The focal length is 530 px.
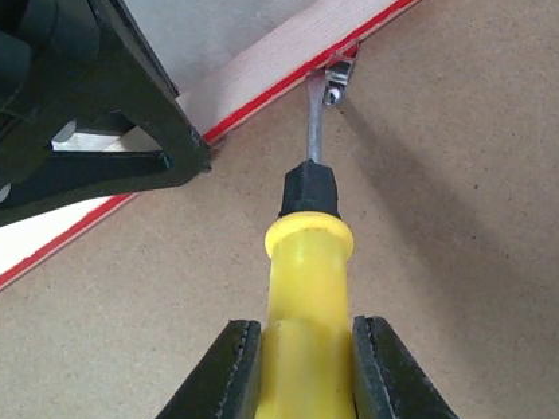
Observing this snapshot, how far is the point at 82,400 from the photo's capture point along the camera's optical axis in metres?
0.175

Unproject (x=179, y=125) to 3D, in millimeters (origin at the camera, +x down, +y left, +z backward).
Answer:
(-22, 26, -137)

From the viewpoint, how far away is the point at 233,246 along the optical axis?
0.165m

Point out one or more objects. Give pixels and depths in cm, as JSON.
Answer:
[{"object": "small metal clip", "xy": [340, 81], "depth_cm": 16.0}, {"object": "yellow-handled screwdriver", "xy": [305, 290], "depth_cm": 9.6}]

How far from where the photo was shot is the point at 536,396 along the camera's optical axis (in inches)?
5.62

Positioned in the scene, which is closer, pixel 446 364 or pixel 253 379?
pixel 253 379

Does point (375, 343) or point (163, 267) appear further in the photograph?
point (163, 267)

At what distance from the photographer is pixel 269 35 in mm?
167

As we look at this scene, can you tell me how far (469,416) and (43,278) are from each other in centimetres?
14.0

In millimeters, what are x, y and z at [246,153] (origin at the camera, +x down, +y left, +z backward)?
(-18, 10, -167)

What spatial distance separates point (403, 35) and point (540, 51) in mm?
41

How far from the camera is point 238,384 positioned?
69mm

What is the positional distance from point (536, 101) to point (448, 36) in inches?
1.28

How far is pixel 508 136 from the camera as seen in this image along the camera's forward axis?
0.148 meters

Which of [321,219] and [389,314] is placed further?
[389,314]

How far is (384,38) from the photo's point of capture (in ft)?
0.524

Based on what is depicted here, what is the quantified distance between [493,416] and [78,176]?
0.128 meters

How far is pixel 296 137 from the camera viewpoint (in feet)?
0.538
